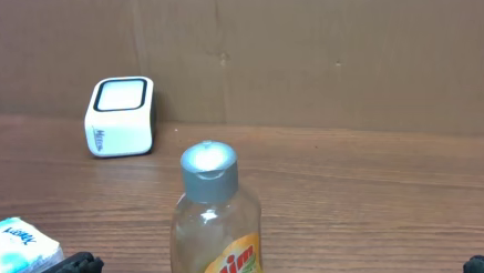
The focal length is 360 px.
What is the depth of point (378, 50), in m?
0.562
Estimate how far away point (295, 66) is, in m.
0.589
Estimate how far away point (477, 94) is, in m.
0.574
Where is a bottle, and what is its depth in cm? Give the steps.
Position in the image: (216, 248)
Opposite edges: (171, 245), (259, 239)
Size in the image = sqrt((259 - 171)^2 + (245 - 239)^2) = 88 px
Physical size: about 5.3 cm
Depth = focal length * physical size / size in the image = 360 * 5.3 / 88 = 21.7 cm
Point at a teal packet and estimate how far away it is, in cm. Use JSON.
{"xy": [3, 254], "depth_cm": 19.9}
